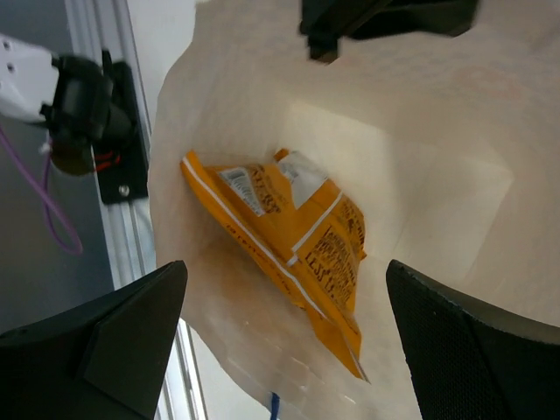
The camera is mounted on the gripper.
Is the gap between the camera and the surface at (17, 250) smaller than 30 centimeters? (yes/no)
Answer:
no
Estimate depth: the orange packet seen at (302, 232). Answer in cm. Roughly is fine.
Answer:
Roughly 27 centimeters.
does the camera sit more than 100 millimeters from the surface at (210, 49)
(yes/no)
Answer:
yes
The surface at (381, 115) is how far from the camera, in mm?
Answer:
451 millimeters from the camera.
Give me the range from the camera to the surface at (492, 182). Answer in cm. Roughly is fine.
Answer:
I'd estimate 43 centimeters.
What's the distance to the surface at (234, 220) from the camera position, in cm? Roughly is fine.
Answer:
Estimated at 21 centimeters.
